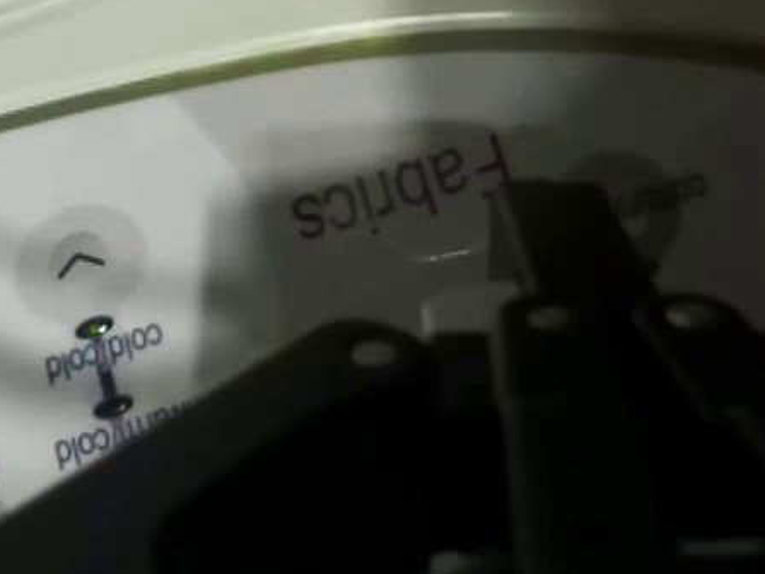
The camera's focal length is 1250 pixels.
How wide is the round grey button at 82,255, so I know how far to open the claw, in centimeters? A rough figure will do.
2 cm
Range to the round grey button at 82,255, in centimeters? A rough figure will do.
19 cm
